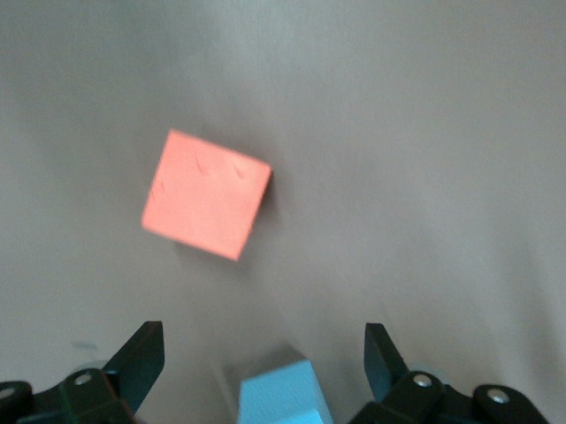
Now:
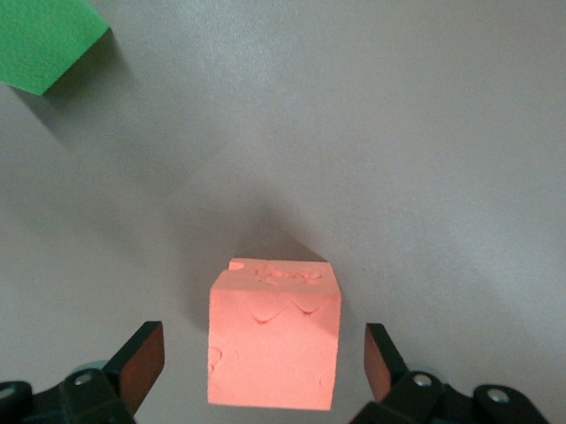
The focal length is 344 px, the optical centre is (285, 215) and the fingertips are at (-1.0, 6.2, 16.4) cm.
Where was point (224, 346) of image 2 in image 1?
[168, 179]
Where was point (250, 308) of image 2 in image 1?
[197, 153]
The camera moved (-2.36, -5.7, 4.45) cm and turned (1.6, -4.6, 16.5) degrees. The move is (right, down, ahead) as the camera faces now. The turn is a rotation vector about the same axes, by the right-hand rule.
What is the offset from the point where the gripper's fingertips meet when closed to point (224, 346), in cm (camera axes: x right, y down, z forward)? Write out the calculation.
Match in image 1: (168, 179)
Lens distortion: small
Corrected for the turn = (168, 179) rotated by (-1.6, 4.6, -16.5) degrees = (194, 219)
Disparity in y = 219 − 346 = -127 px
Pixels from centre = 219 − 215 = 4 px
Depth = (focal length × move down − pixels from centre × move ahead) ÷ disparity = (344 × (-5.7) − 4 × 4.45) ÷ (-127) = (-1960.8 − 17.8) ÷ (-127) = -1978.6 ÷ (-127) = 15.6 cm
Right of the camera = (x − centre x) × depth ÷ focal length = (224 − 285) × 15.6 ÷ 344 = -2.8 cm
Down from the camera = (y − centre y) × depth ÷ focal length = (346 − 215) × 15.6 ÷ 344 = 5.9 cm
From the fingertips = (right, down, depth) − fingertips = (-2.8, 5.9, 15.6) − (-1.0, 6.2, 16.4) = (-1.8, -0.3, -0.8) cm
Would the fingertips close on that exact spot? yes
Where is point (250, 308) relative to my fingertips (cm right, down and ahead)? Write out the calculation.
Match in image 1: (197, 153)
Lens distortion: small
Corrected for the turn = (197, 153) rotated by (-1.6, 4.6, -16.5) degrees = (214, 187)
Disparity in y = 187 − 308 = -121 px
Pixels from centre = 187 − 215 = -28 px
Depth = (focal length × move down − pixels from centre × move ahead) ÷ disparity = (344 × (-5.7) − (-28) × 4.45) ÷ (-121) = (-1960.8 − (-124.6)) ÷ (-121) = -1836.2 ÷ (-121) = 15.2 cm
Right of the camera = (x − centre x) × depth ÷ focal length = (250 − 285) × 15.2 ÷ 344 = -1.5 cm
Down from the camera = (y − centre y) × depth ÷ focal length = (308 − 215) × 15.2 ÷ 344 = 4.1 cm
From the fingertips = (right, down, depth) − fingertips = (-1.5, 4.1, 15.2) − (-1.0, 6.2, 16.4) = (-0.5, -2.1, -1.2) cm
Would the fingertips close on that exact spot? no
